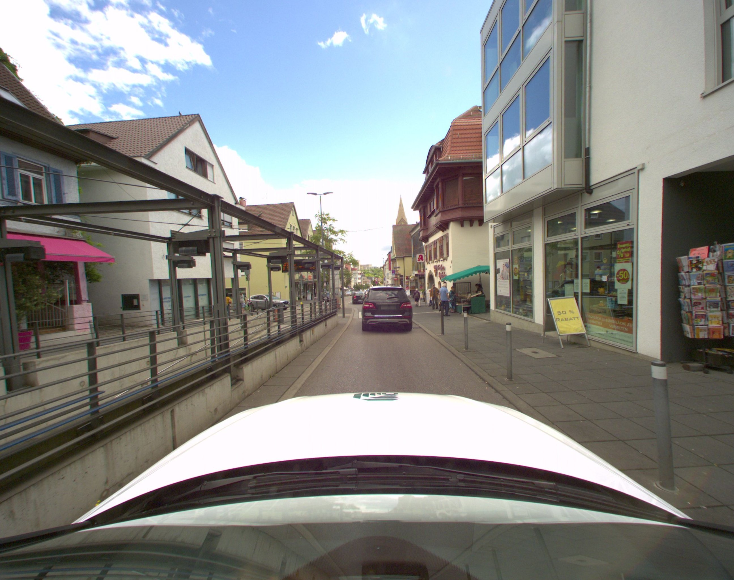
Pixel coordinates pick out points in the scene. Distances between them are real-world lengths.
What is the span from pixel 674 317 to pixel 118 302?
20940 millimetres

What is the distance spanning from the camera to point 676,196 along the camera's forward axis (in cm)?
460

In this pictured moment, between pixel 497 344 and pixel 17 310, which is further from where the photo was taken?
pixel 17 310

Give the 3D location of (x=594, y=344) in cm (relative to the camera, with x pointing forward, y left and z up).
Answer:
(613, -497, -124)

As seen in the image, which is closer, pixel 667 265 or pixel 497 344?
pixel 667 265

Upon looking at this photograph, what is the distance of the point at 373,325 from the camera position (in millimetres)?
10447

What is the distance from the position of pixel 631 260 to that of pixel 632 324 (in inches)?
46.1

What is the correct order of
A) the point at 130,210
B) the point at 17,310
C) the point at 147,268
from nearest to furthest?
the point at 130,210 < the point at 17,310 < the point at 147,268

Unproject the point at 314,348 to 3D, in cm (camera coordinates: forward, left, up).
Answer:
(719, 152, -154)

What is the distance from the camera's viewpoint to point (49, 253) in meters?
3.83

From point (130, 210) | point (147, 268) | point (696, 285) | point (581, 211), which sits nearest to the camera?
point (130, 210)

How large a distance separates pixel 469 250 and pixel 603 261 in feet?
38.2

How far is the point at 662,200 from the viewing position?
461 centimetres

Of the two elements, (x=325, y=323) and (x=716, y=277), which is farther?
(x=325, y=323)

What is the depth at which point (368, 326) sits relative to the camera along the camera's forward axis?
10.3 metres

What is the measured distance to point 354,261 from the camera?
1845 cm

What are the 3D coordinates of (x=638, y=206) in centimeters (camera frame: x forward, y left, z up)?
(498, -483, 146)

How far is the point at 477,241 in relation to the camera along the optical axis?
17258mm

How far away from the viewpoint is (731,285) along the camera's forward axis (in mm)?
4225

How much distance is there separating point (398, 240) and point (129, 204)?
5288cm

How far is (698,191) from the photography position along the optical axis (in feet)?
15.1

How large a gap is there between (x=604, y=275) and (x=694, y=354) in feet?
6.34

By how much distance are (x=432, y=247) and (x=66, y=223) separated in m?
21.7
